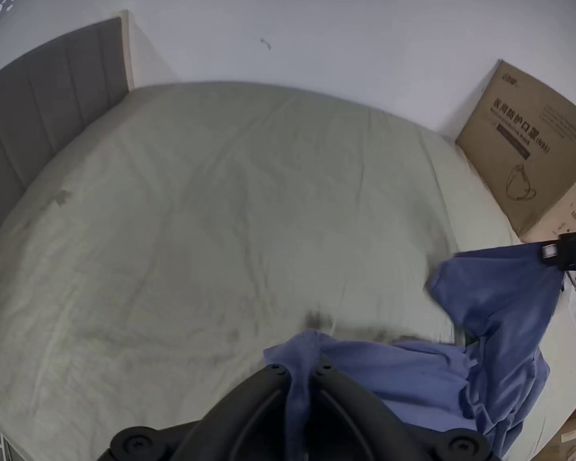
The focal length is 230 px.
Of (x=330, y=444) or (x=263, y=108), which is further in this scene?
(x=263, y=108)

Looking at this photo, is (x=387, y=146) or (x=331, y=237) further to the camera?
(x=387, y=146)

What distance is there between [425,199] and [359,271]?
288 millimetres

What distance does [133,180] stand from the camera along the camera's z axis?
365 millimetres

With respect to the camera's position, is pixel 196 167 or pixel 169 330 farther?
pixel 196 167

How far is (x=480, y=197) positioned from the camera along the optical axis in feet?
1.814

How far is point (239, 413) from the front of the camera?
5.5cm

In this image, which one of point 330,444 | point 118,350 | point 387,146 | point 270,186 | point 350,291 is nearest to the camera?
point 330,444

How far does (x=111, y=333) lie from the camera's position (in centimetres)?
20.5

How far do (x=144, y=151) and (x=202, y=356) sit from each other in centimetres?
43.6

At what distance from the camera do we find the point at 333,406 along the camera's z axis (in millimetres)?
60

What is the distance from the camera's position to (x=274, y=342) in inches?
9.29

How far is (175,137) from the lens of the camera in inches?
18.31

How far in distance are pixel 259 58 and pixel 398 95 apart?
1.867ft

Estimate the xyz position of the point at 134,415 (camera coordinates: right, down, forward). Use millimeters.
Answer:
(-172, 191, 153)

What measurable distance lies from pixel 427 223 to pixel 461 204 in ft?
0.679

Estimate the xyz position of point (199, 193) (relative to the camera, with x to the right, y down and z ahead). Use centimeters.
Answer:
(-14.6, -6.4, 36.2)

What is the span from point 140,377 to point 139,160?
0.405 m

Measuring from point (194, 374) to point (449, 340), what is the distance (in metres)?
0.348

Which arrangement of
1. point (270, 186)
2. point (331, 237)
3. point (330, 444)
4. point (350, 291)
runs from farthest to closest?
point (270, 186), point (331, 237), point (350, 291), point (330, 444)

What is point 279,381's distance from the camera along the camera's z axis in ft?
0.250

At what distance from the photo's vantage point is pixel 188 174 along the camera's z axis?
388 mm

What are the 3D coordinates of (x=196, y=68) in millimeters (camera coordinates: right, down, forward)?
(-373, -661, 734)
